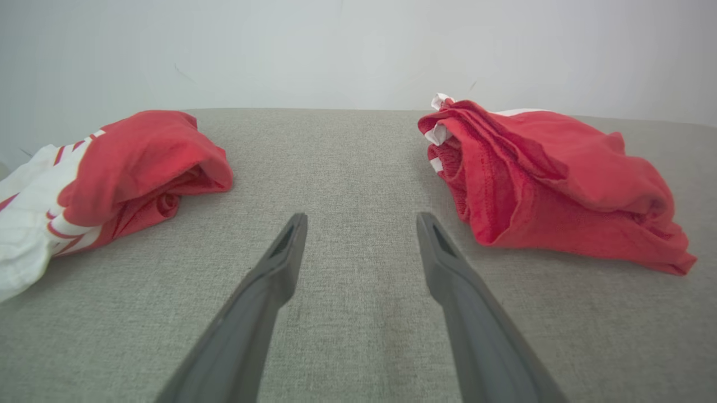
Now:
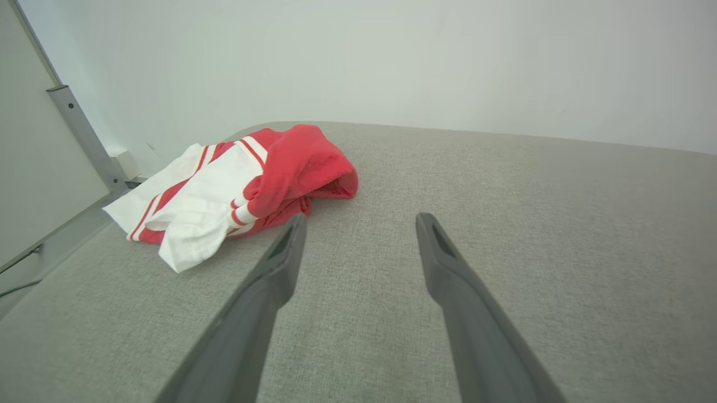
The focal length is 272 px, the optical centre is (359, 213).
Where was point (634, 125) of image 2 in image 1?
[536, 96]
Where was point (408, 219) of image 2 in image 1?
[290, 207]
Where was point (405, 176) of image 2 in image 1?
[296, 160]
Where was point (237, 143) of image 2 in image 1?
[87, 140]
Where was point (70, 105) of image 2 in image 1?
out of view
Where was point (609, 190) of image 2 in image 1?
hidden
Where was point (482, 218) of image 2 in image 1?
[369, 198]
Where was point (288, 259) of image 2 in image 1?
on the gripper
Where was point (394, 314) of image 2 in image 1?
hidden
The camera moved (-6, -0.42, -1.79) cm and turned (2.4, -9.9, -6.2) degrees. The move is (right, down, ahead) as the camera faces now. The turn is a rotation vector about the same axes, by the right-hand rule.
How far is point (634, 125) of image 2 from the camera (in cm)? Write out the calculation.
Same point in image 1: (536, 96)
Lens distortion: too large to triangulate
Estimated depth ~ 52.2 cm
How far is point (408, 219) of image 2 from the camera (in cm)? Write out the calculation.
Same point in image 1: (290, 207)
Lens distortion: small
Corrected for the turn = (290, 207) rotated by (-2.4, 9.9, 6.2) degrees = (339, 214)
Parallax in x = 339 - 408 = -69 px
Pixels from centre = 339 - 359 = -20 px
Depth = (focal length * move right - pixels from centre * move ahead) / parallax = (272 * (-6) - (-20) * (-1.79)) / (-69) = (-1632 - 35.8) / (-69) = -1667.8 / (-69) = 24.2 cm
